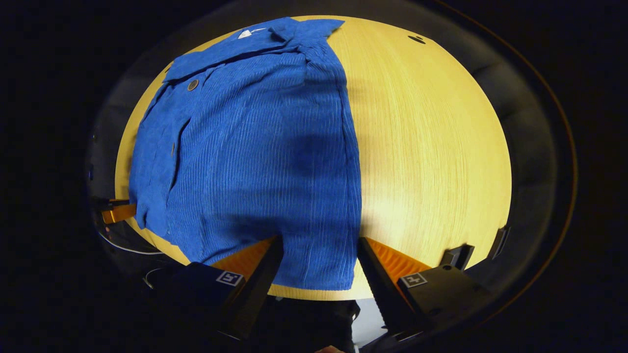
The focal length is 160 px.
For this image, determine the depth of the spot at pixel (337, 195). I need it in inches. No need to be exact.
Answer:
5 inches
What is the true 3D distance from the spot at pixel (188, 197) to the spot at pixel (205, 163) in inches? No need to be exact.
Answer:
2 inches
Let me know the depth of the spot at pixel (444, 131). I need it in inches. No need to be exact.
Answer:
6 inches
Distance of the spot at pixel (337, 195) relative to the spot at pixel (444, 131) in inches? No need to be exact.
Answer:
7 inches
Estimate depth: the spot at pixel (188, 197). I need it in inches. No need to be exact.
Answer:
5 inches
